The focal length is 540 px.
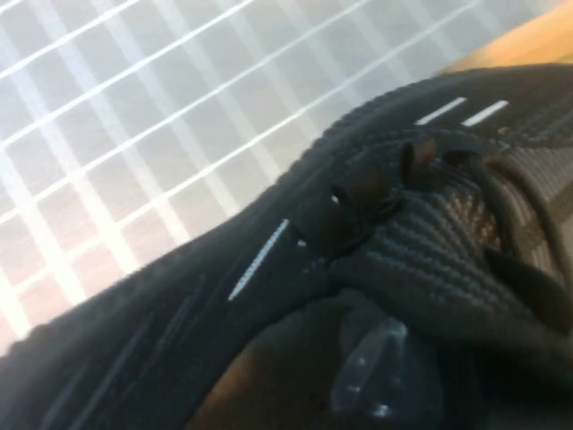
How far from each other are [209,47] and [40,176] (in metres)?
0.155

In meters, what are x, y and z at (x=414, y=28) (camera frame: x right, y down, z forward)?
(0.104, -0.147, 0.413)

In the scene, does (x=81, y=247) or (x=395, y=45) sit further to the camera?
(x=395, y=45)

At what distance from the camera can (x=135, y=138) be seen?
393 mm

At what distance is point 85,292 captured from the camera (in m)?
0.368

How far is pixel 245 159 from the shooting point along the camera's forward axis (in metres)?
0.390

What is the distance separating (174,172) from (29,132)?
0.109 m

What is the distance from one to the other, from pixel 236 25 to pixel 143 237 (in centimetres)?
17.6

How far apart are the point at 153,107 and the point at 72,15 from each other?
0.322 feet

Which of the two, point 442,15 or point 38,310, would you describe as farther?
point 442,15

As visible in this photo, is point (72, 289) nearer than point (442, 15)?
Yes

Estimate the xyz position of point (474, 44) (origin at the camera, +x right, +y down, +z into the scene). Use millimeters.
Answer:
(148, -134, 410)

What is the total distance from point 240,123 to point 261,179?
4.6 centimetres

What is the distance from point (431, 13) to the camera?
0.415 meters

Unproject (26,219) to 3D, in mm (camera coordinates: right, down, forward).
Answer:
(-176, -2, 379)

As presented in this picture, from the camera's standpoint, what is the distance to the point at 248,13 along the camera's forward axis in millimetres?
415

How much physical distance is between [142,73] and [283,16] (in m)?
0.115

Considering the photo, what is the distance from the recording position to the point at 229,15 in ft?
1.360

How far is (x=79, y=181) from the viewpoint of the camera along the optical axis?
385 mm

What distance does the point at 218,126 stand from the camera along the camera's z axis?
15.57 inches

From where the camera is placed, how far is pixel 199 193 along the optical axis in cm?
38.4
